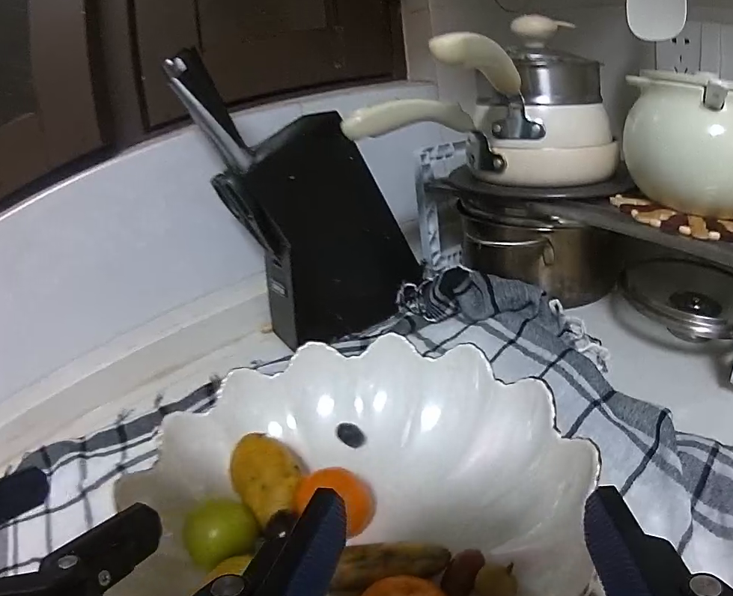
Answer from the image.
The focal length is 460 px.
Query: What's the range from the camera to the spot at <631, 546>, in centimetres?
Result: 7.1 cm.
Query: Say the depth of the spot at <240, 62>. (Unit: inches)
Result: 20.3 in.
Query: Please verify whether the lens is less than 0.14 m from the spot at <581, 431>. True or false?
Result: False.
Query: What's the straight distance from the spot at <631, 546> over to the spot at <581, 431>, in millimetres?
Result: 252 mm.
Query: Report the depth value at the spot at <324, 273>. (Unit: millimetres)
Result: 456 mm.
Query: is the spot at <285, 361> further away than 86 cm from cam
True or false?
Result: False.
